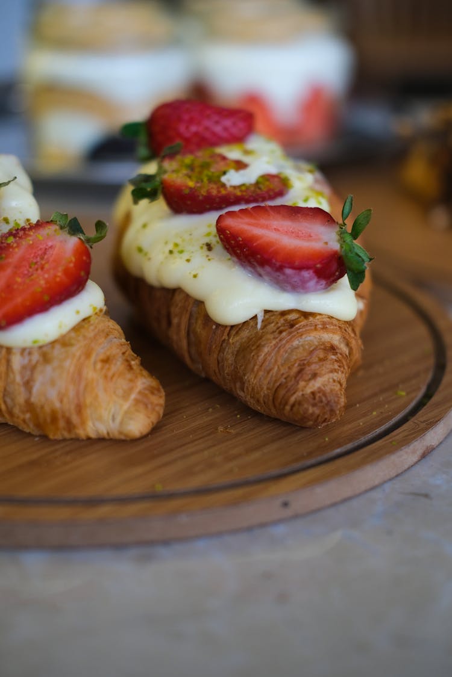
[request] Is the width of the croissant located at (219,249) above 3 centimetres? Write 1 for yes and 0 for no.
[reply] 1
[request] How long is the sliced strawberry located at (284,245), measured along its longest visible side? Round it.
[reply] 4 centimetres
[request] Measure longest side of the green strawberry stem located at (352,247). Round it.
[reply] 3 centimetres
